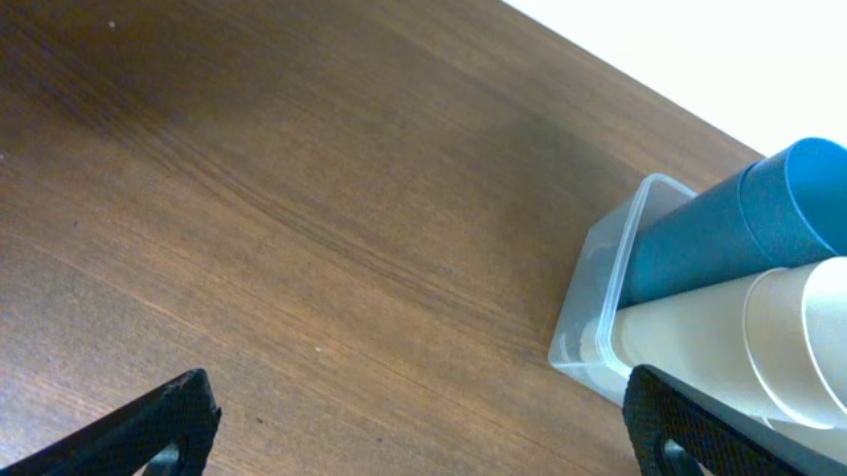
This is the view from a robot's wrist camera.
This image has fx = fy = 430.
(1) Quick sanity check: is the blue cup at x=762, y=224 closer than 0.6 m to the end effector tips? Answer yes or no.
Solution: Yes.
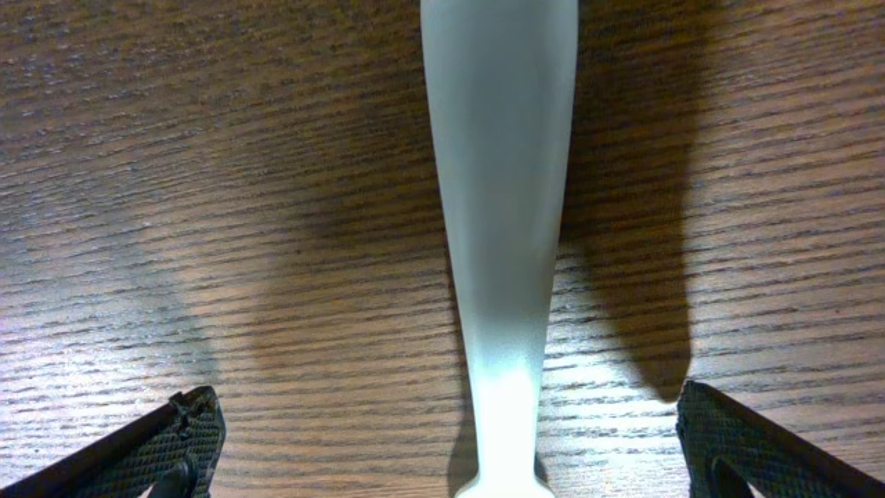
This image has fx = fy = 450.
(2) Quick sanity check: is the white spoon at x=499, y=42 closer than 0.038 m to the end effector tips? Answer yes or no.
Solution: No.
